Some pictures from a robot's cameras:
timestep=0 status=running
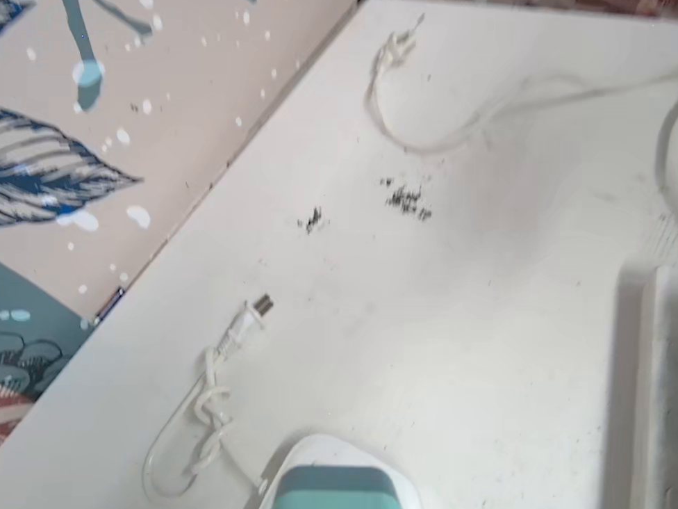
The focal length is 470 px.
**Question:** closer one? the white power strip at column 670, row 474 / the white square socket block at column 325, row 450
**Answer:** The white power strip.

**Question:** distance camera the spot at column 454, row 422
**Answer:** 319mm.

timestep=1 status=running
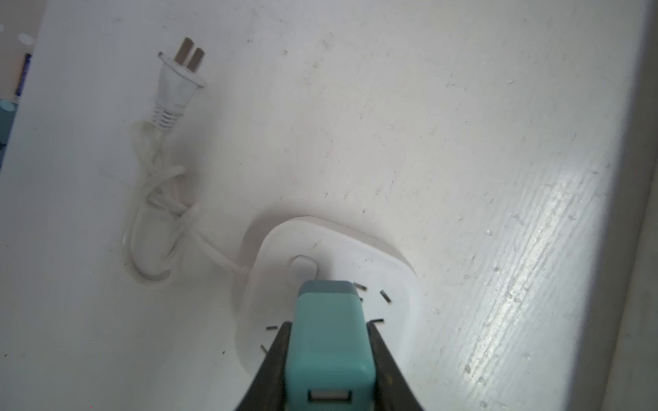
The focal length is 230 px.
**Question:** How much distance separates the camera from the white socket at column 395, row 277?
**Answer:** 123mm.

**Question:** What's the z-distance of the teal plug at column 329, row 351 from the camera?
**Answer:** 68mm.

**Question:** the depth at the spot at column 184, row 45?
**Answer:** 170mm.

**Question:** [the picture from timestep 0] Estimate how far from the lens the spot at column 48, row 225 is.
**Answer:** 438mm.

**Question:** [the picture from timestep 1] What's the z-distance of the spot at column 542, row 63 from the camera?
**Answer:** 133mm.

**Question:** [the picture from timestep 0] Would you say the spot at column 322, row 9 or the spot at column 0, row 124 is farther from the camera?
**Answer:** The spot at column 322, row 9.

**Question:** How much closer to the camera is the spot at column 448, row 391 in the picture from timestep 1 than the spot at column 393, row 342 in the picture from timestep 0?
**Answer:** 218mm.

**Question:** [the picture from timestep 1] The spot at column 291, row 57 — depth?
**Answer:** 159mm.

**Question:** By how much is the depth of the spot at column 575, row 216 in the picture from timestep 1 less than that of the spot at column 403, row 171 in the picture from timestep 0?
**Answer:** 335mm.

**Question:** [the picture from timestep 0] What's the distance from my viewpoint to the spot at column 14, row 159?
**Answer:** 406mm.

